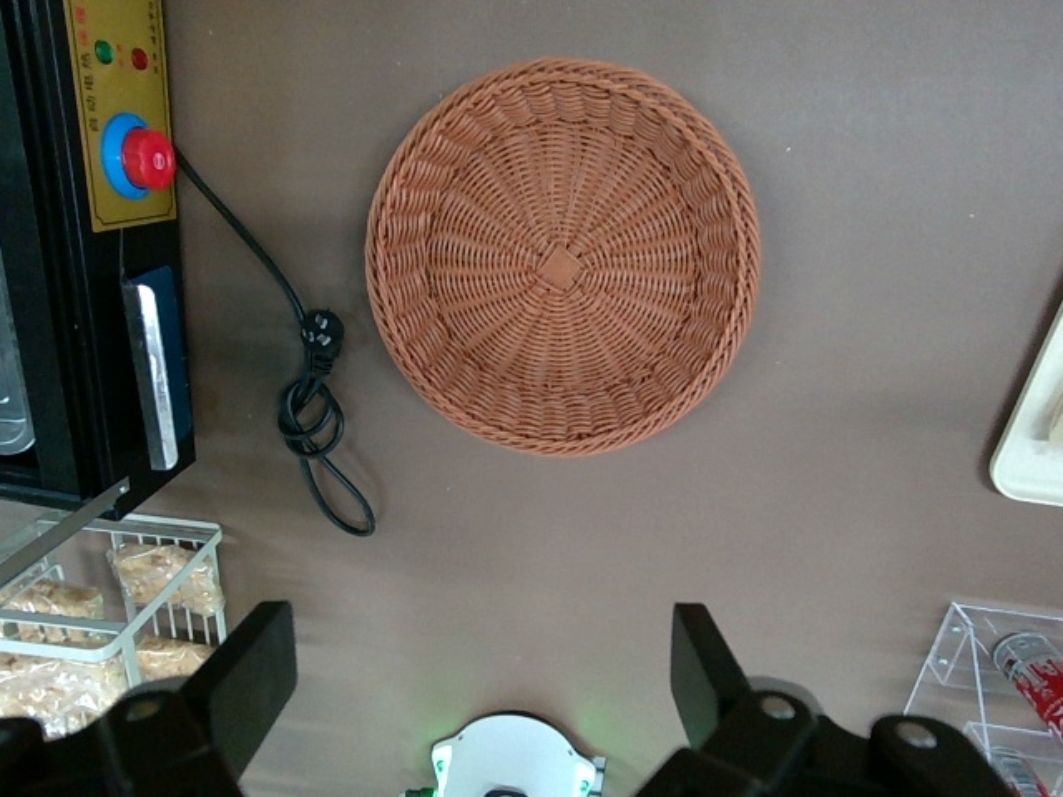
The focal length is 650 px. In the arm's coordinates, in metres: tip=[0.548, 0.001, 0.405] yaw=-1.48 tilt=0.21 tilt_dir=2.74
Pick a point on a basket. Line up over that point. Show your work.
Basket: pixel (563, 256)
Spot straight below the gripper: (565, 307)
Gap right in the image ≈ -0.001 m
Gap up in the image ≈ 0.041 m
Image right, in the arm's axes = (cos(yaw), sin(yaw)) = (cos(-1.48), sin(-1.48)) = (0.091, -0.996)
Image up, in the arm's axes = (-sin(yaw), cos(yaw)) = (0.996, 0.091)
Move = gap right · image right + gap up · image up = -0.001 · (0.091, -0.996) + 0.041 · (0.996, 0.091) = (0.041, 0.005) m
Goal = tip + move = (0.548, 0.001) + (0.041, 0.005) = (0.589, 0.006) m
Length of the move = √(0.041² + 0.005²) = 0.041 m
Lined up already (within 0.02 m)? 0.041 ≥ 0.02, so no
